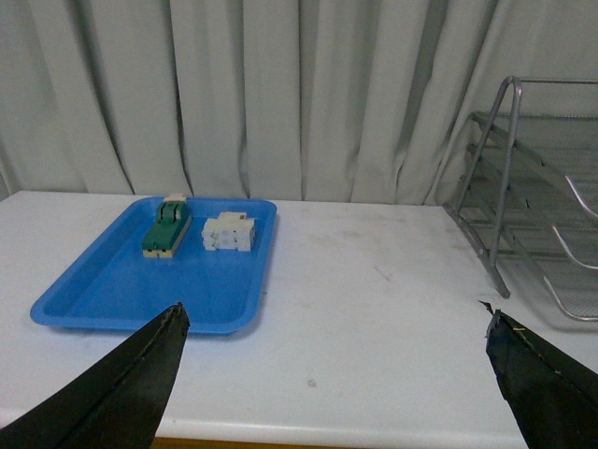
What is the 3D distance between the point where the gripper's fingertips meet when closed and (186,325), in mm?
40

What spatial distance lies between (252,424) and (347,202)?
1.611ft

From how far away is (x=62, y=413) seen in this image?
0.062m

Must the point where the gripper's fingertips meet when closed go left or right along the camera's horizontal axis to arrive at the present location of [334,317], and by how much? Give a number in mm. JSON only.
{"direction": "right", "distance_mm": 37}

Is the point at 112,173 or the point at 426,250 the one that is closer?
the point at 426,250

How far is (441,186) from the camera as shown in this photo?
71.3 cm

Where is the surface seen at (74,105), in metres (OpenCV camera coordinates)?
(-0.394, -0.219, 0.649)

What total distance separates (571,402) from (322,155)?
2.100 ft

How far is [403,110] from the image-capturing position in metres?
0.628

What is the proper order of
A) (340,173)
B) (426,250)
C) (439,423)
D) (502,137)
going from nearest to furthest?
(439,423) < (502,137) < (426,250) < (340,173)

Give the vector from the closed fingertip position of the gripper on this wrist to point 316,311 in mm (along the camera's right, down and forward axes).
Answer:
(14, 82, 378)

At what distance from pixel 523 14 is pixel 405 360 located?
1.726 feet

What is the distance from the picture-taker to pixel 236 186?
0.735 metres

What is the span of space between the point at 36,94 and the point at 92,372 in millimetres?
776

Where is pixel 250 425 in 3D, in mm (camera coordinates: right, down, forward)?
(-45, 182, 346)

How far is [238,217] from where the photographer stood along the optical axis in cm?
61.5

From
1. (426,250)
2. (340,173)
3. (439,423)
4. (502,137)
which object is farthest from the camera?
(340,173)

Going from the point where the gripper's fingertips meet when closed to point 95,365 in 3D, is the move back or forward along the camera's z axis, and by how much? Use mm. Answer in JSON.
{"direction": "back", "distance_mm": 27}

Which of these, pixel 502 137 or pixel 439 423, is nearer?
pixel 439 423

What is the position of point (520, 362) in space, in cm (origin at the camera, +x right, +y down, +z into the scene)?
(5.1, 3.0, 8.5)

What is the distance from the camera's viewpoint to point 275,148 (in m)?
0.682

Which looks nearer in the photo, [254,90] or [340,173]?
[254,90]

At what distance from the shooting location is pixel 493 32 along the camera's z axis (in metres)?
0.558

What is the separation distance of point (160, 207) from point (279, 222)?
0.208 meters

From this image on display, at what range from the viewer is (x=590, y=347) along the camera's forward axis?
0.435 meters

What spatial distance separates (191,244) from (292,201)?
0.776 feet

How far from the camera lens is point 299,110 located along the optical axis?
2.124 feet
